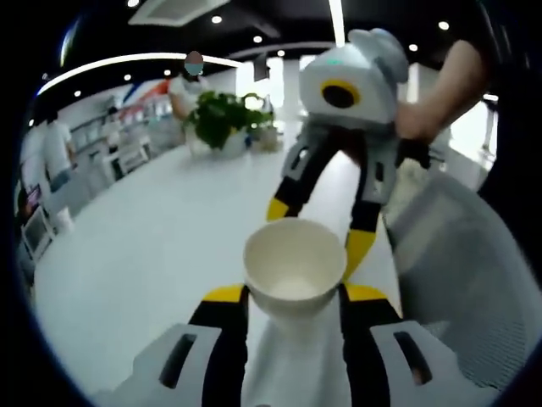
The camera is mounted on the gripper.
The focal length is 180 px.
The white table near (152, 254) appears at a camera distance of 26.9 centimeters.
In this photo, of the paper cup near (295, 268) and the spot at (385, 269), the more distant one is the spot at (385, 269).
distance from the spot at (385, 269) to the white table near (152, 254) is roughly 42.4 centimeters
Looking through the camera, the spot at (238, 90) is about 436.8 centimeters away.
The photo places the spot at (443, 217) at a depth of 22.1 centimeters.
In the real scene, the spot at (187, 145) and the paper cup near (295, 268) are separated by 129.1 centimeters, point to point.
